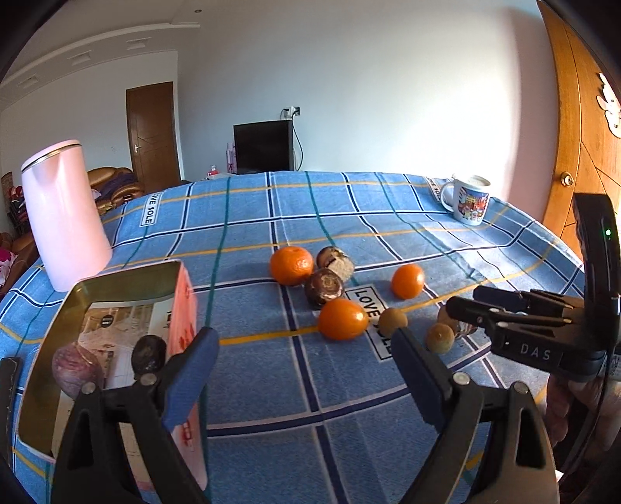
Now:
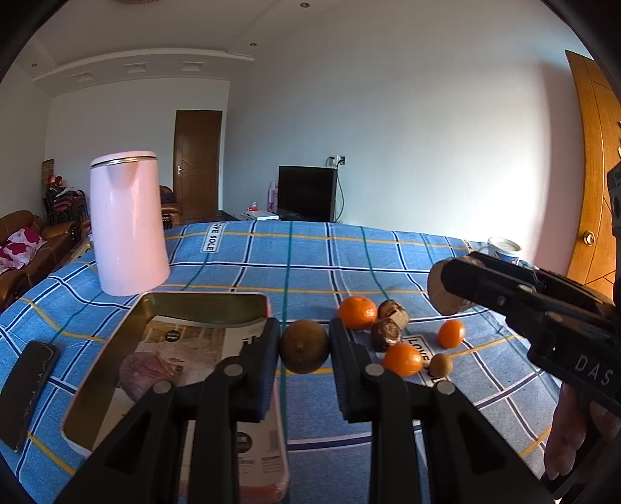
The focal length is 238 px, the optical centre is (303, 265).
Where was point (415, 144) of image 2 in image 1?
[372, 87]
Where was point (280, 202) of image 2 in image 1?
[239, 162]
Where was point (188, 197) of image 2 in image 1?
[148, 173]
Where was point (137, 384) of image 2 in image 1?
[62, 377]
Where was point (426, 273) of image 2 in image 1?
[382, 214]
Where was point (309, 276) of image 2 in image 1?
[247, 231]
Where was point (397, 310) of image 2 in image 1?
[336, 258]
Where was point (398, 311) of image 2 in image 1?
[338, 259]
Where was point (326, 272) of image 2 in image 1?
[266, 224]
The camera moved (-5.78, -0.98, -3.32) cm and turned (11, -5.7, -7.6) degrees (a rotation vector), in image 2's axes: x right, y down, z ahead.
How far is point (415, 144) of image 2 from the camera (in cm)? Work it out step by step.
Same point in image 1: (372, 87)
Lens distortion: too large to triangulate
Depth: about 121.0 cm
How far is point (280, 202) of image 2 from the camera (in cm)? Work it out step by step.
Same point in image 1: (239, 162)
Lens distortion: too large to triangulate
Depth: about 225.7 cm
